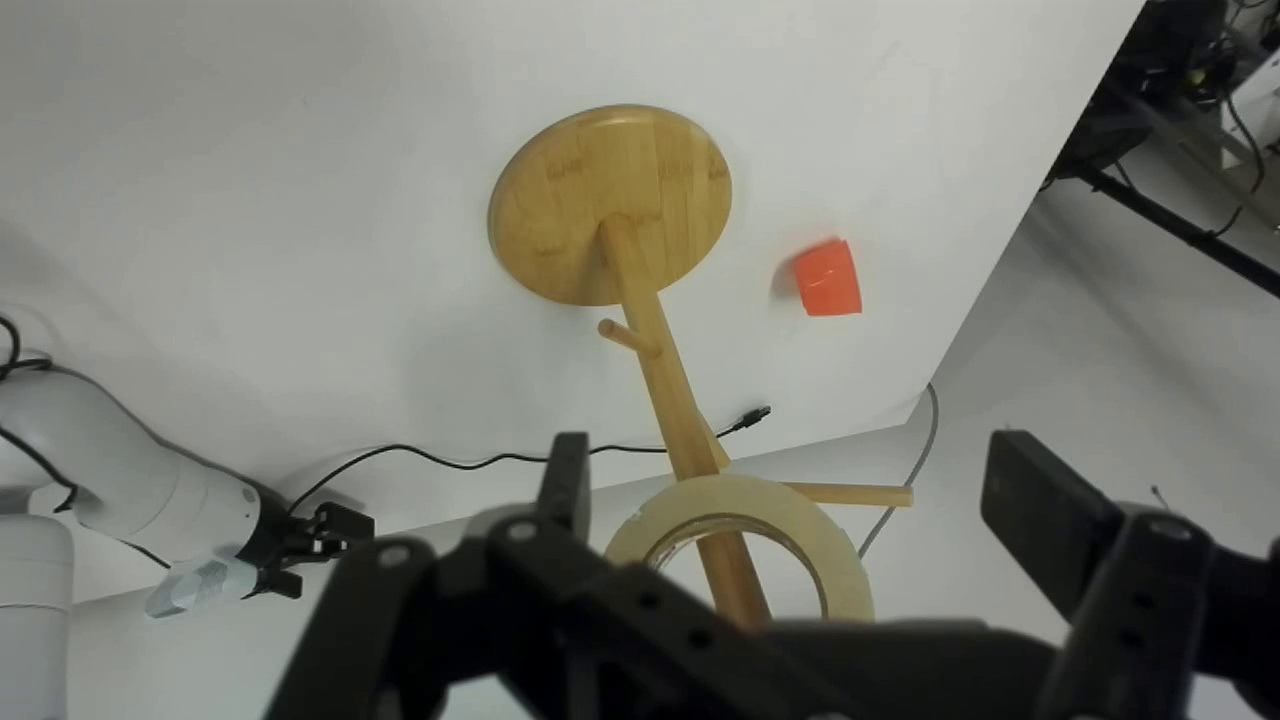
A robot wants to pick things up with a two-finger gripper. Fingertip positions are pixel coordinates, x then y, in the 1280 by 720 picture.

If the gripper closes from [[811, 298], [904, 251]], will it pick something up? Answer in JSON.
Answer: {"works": false, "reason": "finger_hits_object"}

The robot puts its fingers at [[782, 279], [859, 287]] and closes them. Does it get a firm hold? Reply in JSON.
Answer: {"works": true}

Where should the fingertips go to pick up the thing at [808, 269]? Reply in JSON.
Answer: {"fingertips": [[779, 302], [872, 254]]}

